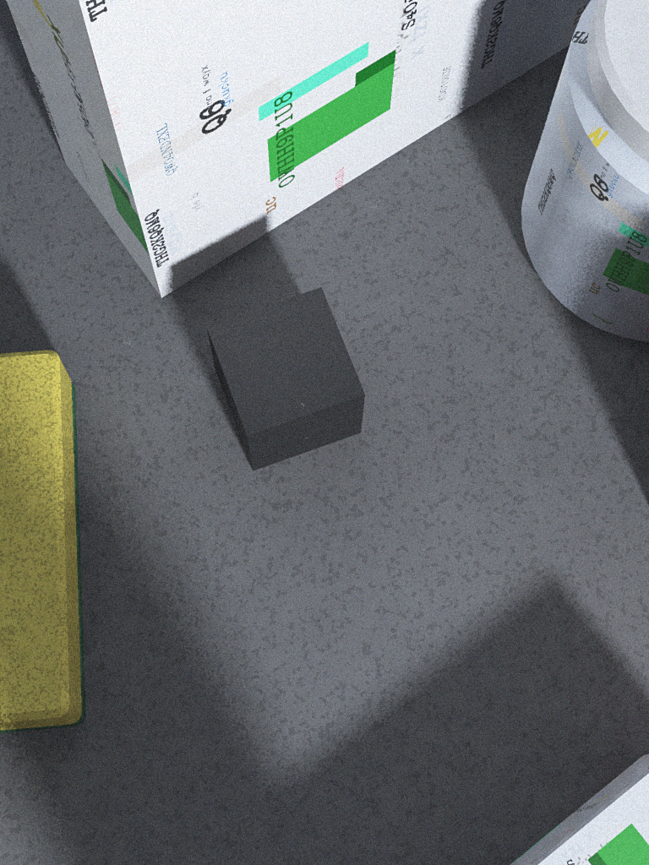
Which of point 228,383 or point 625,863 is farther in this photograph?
point 228,383

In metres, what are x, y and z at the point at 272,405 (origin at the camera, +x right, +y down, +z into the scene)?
(-0.015, -0.008, 0.374)

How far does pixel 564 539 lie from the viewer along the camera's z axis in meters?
0.399

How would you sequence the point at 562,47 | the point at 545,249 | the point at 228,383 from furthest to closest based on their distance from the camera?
the point at 562,47, the point at 545,249, the point at 228,383

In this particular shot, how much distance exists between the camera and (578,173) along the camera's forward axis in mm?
357

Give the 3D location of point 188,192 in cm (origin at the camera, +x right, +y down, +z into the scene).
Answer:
(-3.9, -6.9, 37.4)

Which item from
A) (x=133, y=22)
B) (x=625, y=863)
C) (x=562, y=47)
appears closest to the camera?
(x=133, y=22)

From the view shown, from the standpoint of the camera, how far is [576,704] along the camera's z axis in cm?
38.4

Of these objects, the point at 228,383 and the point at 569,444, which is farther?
the point at 569,444

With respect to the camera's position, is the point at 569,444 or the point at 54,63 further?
the point at 569,444

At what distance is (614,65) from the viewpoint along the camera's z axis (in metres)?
0.324

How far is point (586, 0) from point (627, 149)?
11.8cm

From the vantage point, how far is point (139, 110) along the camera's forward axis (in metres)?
0.323

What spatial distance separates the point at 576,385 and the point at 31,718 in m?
0.195

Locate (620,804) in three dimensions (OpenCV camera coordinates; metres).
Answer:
(0.077, 0.097, 0.338)

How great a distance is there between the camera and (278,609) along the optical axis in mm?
392

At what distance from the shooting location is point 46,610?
362 mm

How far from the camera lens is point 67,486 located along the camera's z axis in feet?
1.251

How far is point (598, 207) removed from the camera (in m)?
0.357

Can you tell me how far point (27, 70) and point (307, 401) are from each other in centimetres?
16.9

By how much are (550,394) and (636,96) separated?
0.116 m

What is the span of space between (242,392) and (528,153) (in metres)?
0.140

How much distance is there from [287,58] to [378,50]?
3.8cm
